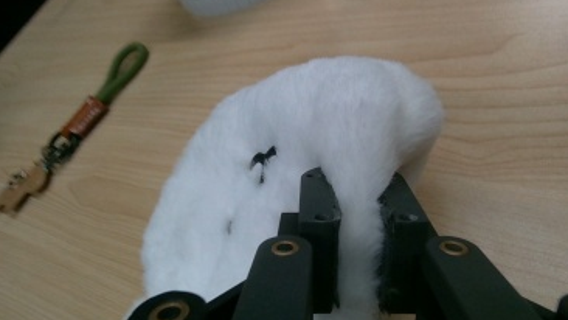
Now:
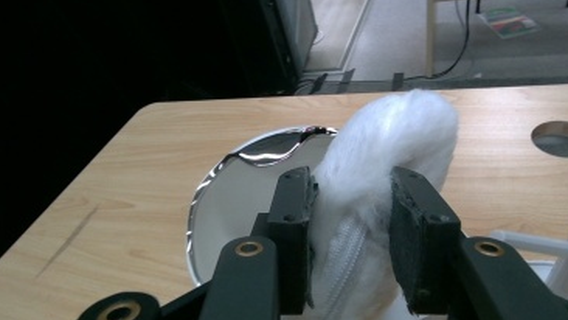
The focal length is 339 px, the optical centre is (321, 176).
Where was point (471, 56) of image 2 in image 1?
out of view
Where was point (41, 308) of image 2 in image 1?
[48, 44]
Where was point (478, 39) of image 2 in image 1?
out of view
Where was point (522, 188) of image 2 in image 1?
out of view
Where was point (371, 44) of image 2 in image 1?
out of view
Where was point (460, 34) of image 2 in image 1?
out of view
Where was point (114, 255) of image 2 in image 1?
[93, 7]
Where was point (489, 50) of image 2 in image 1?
out of view
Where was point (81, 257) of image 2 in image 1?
[73, 14]
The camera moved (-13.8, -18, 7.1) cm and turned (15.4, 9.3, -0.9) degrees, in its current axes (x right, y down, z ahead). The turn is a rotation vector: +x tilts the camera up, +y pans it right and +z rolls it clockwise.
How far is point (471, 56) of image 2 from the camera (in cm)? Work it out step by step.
Match in image 1: out of view, so can't triangulate
Depth ~ 157.0 cm
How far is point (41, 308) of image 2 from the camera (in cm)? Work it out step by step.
Match in image 1: (48, 44)
Lens distortion: small
With the camera's turn undone = (48, 44) rotated by (-15.4, -9.3, 0.9) degrees = (-29, 124)
Shift in y = 124 - 308 = -184 px
Pixels from centre = 124 - 176 = -52 px
Depth = (focal length * move down - pixels from centre * move ahead) / shift = (339 * (-18) - (-52) * 7.1) / (-184) = (-6102 - (-369.2)) / (-184) = -5732.8 / (-184) = 31.2 cm
